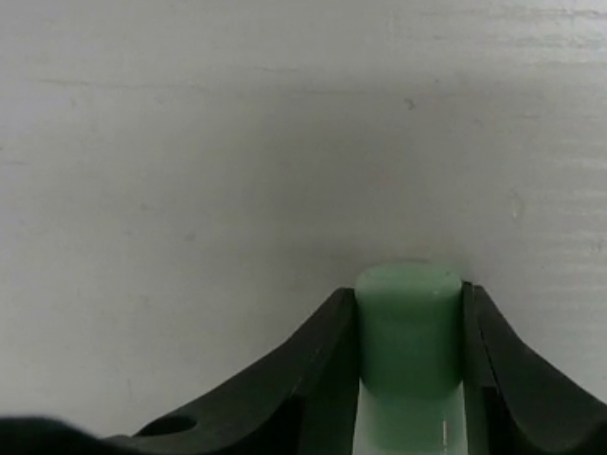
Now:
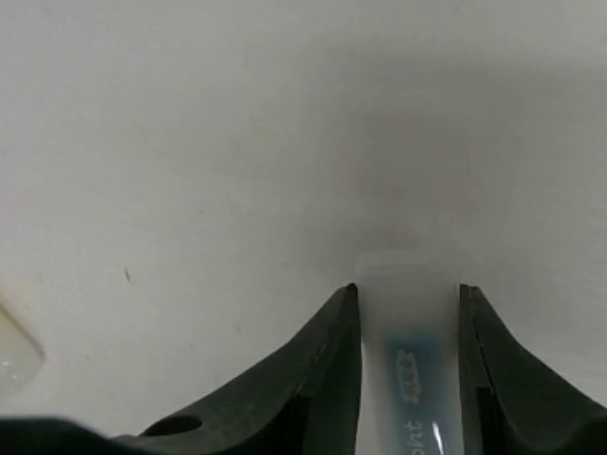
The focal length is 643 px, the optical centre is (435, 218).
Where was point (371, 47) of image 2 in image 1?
hidden
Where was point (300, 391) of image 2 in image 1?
on the gripper
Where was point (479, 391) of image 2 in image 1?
on the gripper
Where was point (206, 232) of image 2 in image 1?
out of view
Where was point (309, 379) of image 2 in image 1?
on the gripper
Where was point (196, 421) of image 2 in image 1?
on the gripper
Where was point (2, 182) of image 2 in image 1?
out of view
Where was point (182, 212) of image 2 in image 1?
out of view
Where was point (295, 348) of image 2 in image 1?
on the gripper
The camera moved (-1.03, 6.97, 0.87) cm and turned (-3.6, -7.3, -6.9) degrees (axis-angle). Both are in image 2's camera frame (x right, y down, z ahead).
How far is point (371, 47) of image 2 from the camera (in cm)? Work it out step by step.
Match in image 1: hidden, so can't triangulate
Estimated depth ~ 16.0 cm
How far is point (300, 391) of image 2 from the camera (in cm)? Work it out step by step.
Match in image 1: it moves with the camera, so can't triangulate
Estimated depth ~ 8.7 cm
